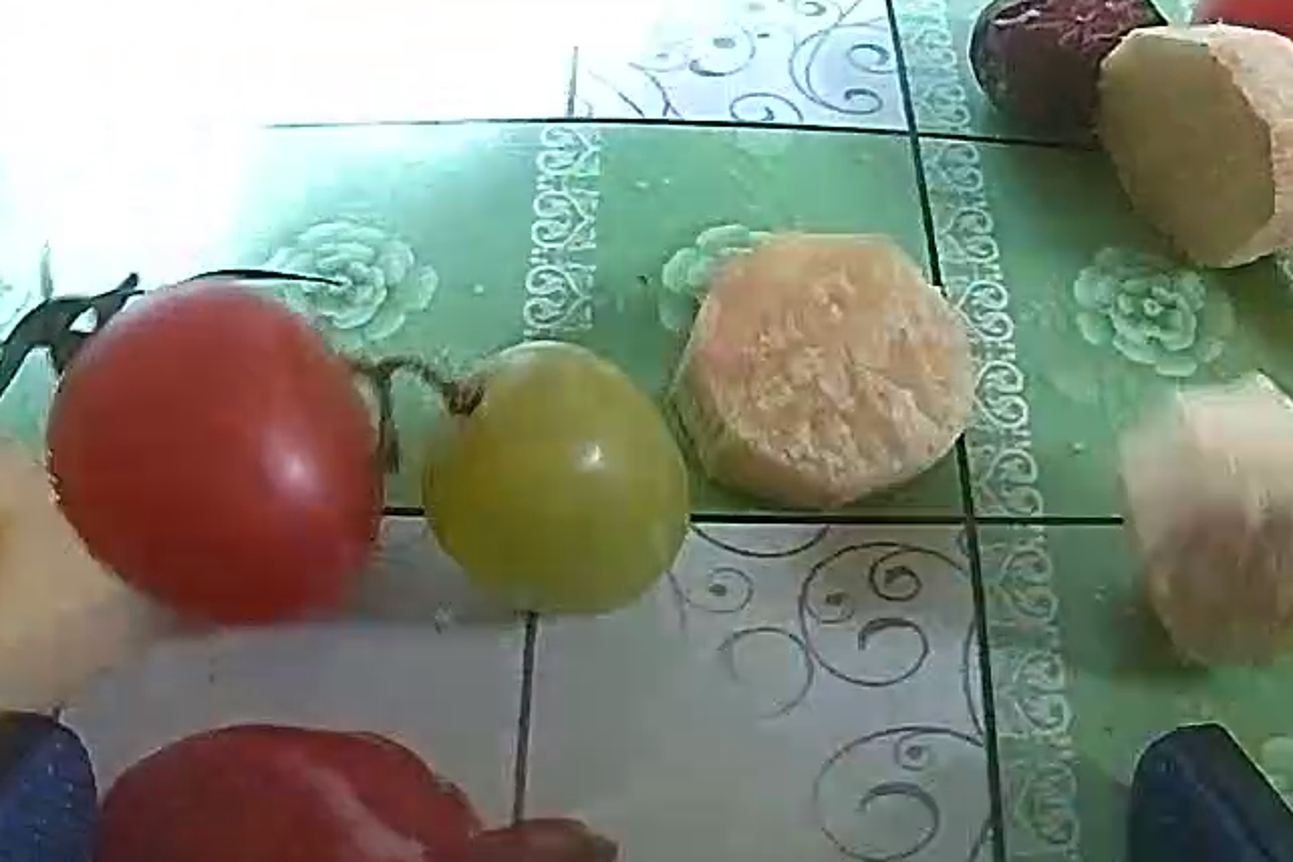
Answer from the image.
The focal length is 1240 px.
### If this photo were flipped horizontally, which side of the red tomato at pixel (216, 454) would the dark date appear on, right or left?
left

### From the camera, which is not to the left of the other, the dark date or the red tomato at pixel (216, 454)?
the dark date

